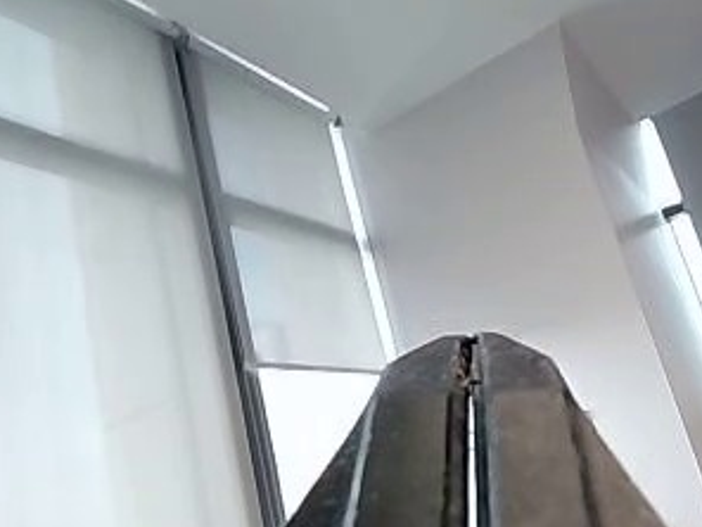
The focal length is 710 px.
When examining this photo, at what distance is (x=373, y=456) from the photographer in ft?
0.218

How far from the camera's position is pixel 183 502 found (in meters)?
1.812

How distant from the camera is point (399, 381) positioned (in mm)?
78

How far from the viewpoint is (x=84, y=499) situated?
1.631 metres

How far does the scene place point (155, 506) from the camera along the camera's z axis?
5.732 feet

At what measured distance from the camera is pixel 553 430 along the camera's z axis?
0.212 ft
